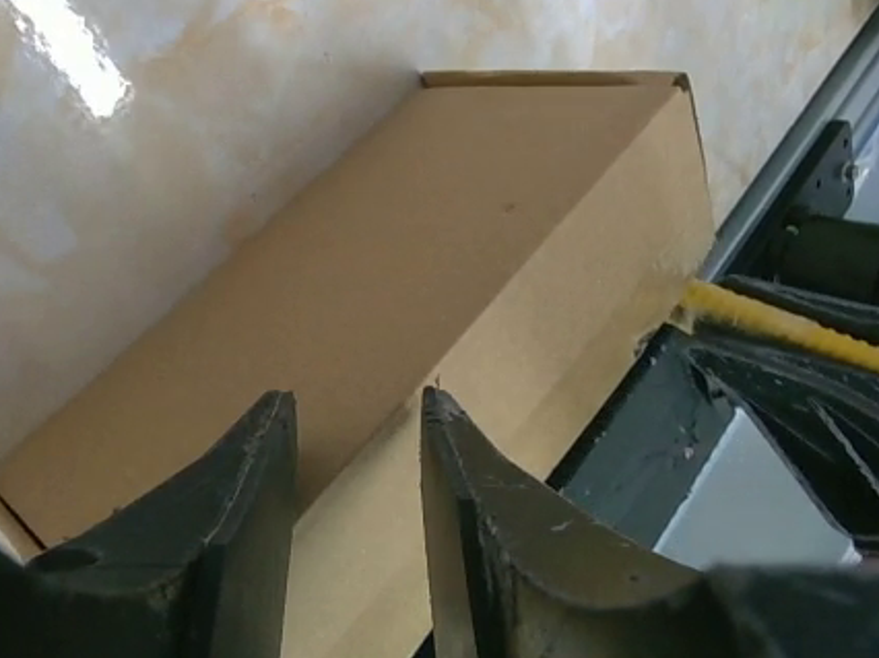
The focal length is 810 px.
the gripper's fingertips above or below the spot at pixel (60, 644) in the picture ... above
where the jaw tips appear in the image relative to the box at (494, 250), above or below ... below
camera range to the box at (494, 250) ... 0.176 meters
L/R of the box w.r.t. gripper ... right
